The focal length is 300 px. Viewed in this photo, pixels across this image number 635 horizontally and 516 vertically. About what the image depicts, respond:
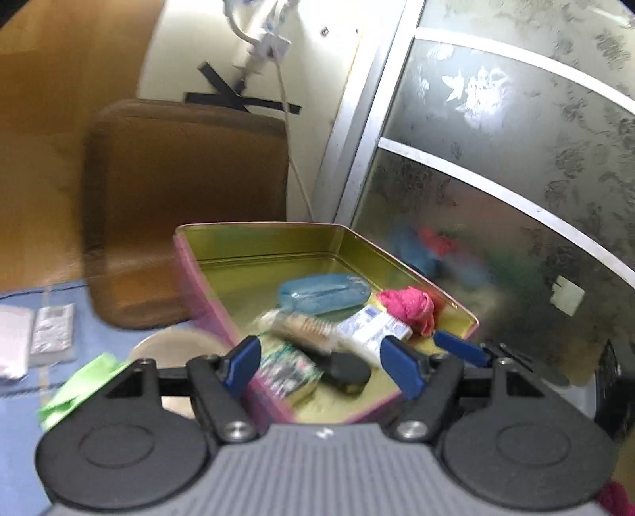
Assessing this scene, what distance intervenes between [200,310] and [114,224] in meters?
0.202

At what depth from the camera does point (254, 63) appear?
0.335 m

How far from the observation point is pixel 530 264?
1.299 feet

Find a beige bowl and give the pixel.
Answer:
[175,345]

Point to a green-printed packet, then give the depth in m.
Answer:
(288,369), 0.240 m

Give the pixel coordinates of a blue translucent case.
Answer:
(324,295)

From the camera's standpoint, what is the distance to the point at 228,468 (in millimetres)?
48

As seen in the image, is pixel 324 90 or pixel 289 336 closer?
pixel 289 336

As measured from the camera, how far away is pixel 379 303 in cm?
42.1

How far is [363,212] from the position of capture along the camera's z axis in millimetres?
603

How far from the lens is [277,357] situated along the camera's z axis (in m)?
0.251

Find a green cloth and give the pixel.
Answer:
[76,391]

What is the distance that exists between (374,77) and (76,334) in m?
0.633

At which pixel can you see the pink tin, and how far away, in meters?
[206, 293], 0.239 meters

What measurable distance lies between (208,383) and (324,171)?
56.4 centimetres

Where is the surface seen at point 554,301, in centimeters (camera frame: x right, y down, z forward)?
(37.4, 4.6, 37.7)

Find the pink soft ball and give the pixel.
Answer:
(409,308)

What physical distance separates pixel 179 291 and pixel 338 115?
1.466 ft

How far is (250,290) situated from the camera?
0.374m

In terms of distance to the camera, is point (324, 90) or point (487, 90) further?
point (324, 90)

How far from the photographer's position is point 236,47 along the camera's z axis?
32.3 centimetres

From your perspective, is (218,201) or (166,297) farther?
(218,201)

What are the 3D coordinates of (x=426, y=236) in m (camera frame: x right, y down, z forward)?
(0.184, -0.069, 0.517)
